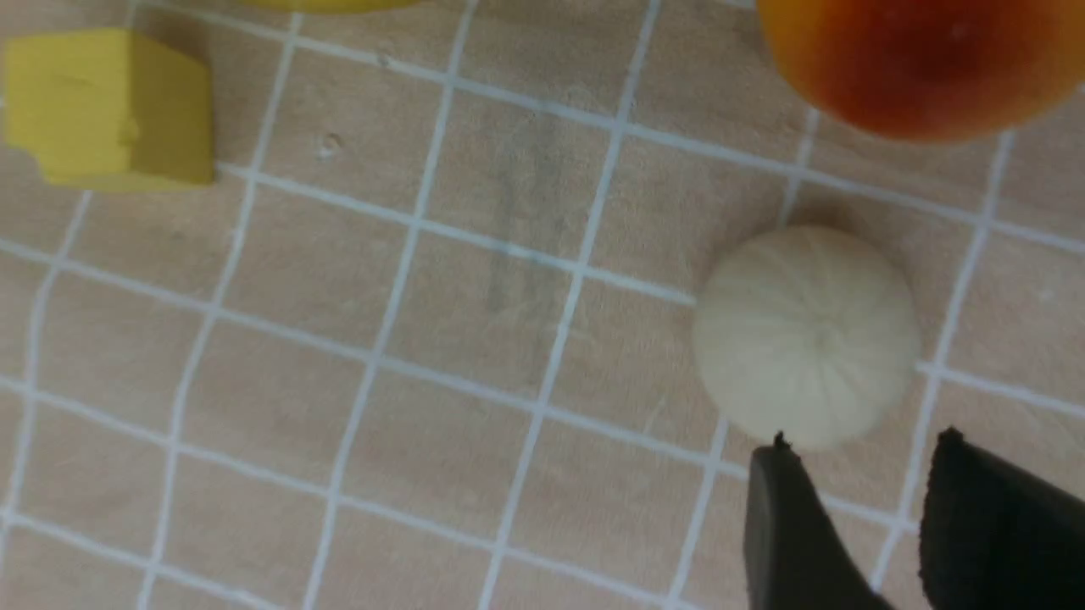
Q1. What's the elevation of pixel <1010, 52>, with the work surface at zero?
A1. 6.1 centimetres.

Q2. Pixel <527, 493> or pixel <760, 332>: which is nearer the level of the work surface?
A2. Pixel <527, 493>.

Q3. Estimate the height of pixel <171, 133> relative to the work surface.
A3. 2.0 centimetres.

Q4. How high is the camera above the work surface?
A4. 21.9 centimetres.

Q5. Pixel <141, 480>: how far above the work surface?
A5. 0.0 centimetres.

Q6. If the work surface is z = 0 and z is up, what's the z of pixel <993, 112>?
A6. 5.0 centimetres.

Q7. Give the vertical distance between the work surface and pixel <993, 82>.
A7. 5.7 centimetres.

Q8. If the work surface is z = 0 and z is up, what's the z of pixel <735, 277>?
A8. 1.5 centimetres.

